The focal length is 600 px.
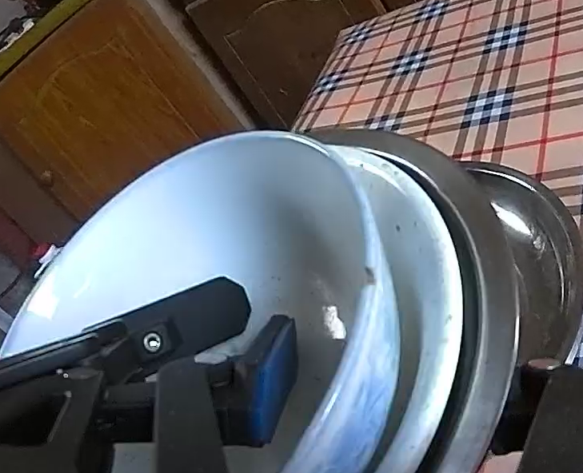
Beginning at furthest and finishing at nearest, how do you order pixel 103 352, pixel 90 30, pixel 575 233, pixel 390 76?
1. pixel 90 30
2. pixel 390 76
3. pixel 575 233
4. pixel 103 352

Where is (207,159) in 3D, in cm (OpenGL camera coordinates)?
(-2.3, 2.1, -16.0)

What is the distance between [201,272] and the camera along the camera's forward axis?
17.4 cm

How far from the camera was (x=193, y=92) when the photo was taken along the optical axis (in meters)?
1.112

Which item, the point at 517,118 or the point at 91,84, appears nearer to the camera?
the point at 517,118

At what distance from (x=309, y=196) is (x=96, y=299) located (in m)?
0.075

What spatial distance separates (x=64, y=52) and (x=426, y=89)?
2.568 ft

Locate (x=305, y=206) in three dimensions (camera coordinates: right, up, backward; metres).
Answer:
(0.003, 0.007, -0.148)

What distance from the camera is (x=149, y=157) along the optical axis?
1.157 m

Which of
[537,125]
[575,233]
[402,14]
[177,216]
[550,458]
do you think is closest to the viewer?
[550,458]

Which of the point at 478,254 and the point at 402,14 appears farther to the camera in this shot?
the point at 402,14

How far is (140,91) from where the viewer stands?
3.565 ft

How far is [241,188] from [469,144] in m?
0.291

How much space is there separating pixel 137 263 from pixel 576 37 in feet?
1.298

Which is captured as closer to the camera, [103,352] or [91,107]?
[103,352]

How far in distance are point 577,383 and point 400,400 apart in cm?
3.2

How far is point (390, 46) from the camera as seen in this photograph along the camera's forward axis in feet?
1.927

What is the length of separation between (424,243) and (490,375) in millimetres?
31

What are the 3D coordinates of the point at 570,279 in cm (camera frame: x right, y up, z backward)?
(13.1, -2.2, -26.2)

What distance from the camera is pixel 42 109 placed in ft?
3.483

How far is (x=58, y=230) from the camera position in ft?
4.258

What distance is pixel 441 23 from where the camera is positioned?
564mm

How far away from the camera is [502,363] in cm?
10.1
